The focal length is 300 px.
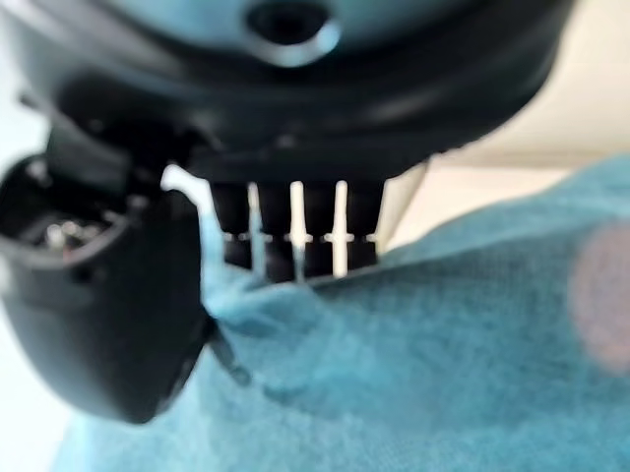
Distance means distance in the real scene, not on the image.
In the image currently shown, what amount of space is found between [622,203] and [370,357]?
3.96 inches

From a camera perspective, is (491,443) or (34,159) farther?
(491,443)

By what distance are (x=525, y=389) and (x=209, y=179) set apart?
0.109 meters

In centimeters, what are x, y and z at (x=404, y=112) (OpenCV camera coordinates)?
(1.5, -2.3, 5.1)

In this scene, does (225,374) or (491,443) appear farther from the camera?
(225,374)

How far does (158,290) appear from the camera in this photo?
7.6 centimetres

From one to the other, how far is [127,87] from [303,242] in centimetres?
10.3

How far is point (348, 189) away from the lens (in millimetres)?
113

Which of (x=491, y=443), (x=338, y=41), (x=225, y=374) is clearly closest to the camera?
(x=338, y=41)

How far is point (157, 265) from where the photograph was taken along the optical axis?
7.4 centimetres

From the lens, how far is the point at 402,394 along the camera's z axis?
0.093 meters

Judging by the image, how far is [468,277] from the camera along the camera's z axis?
0.097 m

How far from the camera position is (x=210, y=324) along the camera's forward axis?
102 millimetres

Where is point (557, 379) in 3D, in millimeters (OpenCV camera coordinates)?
(71, 39, 86)

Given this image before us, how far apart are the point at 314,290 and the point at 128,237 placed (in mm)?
59

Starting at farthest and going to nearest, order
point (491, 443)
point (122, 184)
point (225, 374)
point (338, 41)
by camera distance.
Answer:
point (225, 374) → point (491, 443) → point (122, 184) → point (338, 41)

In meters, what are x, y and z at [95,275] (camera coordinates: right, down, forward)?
(-0.045, 0.006, 0.062)

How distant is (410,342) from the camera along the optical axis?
95mm

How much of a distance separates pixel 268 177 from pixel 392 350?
0.216 ft

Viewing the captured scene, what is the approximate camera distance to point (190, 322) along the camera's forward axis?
0.294 feet

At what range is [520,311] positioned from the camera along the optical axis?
9.2 centimetres

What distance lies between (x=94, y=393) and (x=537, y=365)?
0.125 meters
